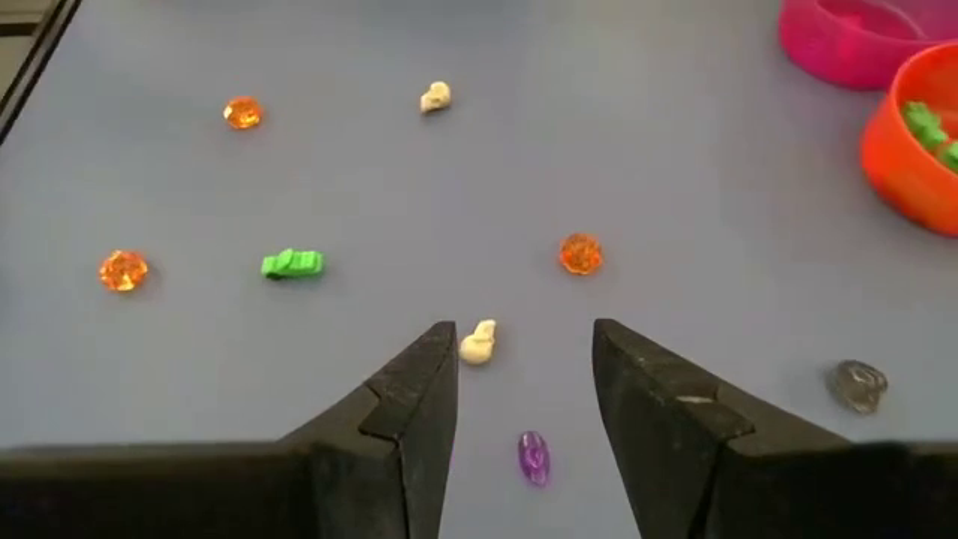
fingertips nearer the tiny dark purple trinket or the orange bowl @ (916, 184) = tiny dark purple trinket
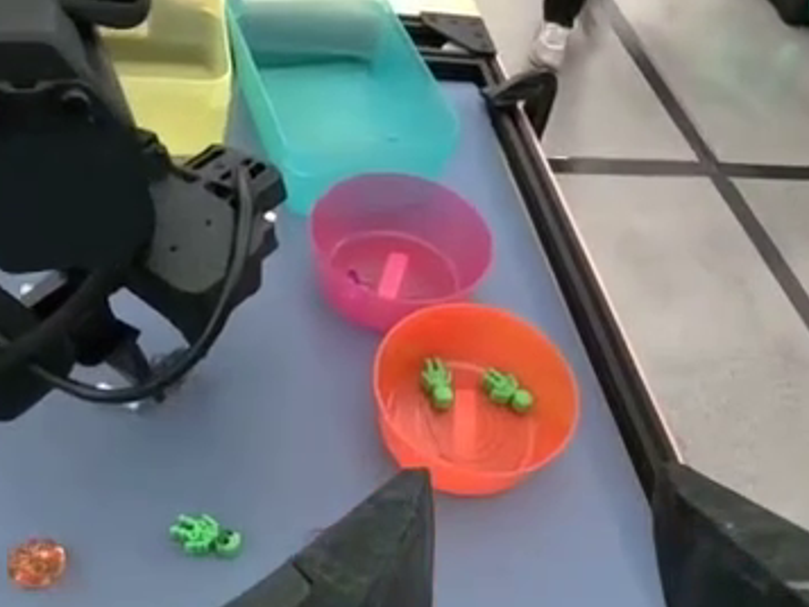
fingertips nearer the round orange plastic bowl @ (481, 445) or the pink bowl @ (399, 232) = round orange plastic bowl
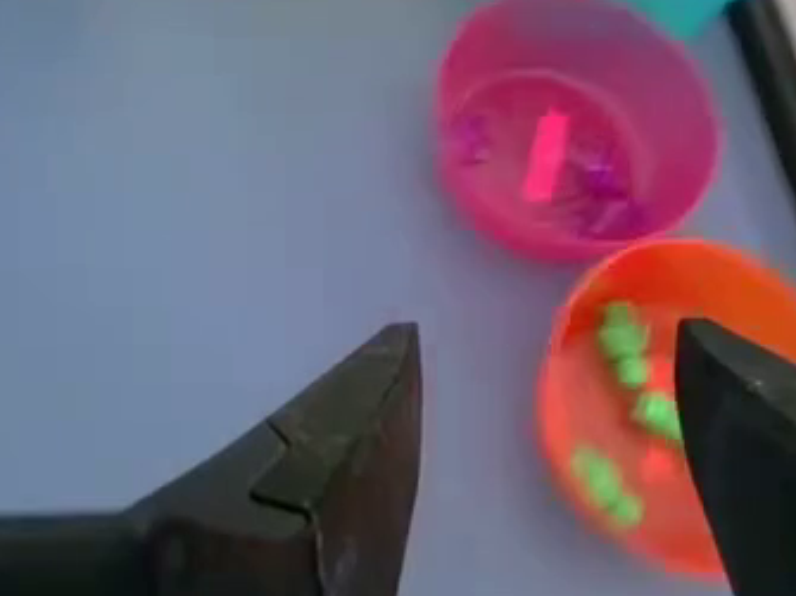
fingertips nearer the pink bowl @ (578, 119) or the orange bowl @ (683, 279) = orange bowl
